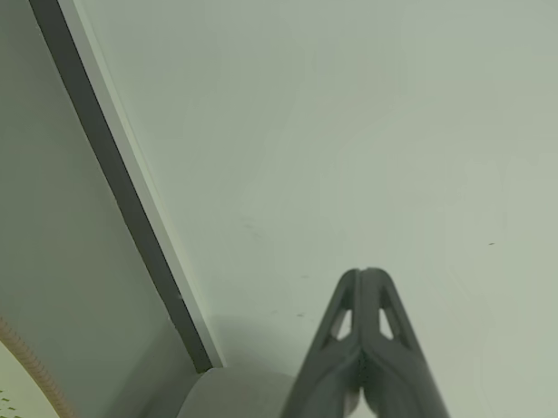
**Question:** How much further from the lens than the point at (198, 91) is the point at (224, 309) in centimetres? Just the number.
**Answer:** 16

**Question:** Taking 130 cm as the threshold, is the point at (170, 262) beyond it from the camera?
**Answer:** no

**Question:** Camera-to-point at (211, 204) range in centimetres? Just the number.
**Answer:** 69

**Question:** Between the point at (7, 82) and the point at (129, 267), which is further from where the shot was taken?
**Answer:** point at (129, 267)

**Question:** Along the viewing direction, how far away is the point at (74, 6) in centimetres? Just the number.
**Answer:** 60

